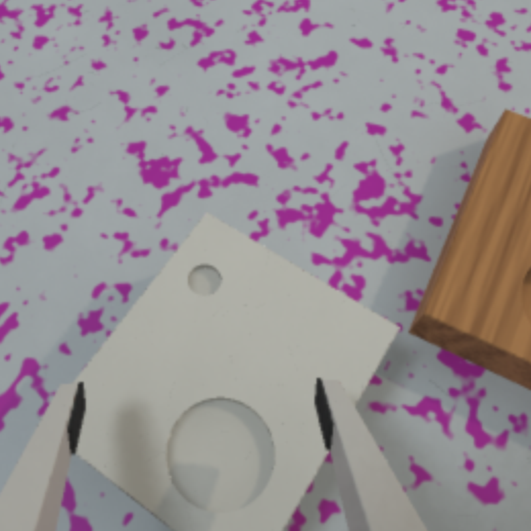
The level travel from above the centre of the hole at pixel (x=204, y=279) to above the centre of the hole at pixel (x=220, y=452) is 2.2 in.
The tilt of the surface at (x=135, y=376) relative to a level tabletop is 0°.
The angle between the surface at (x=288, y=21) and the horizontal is 0°.
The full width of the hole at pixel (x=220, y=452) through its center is 1.3 in.
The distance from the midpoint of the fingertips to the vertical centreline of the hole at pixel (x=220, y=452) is 0.5 in.
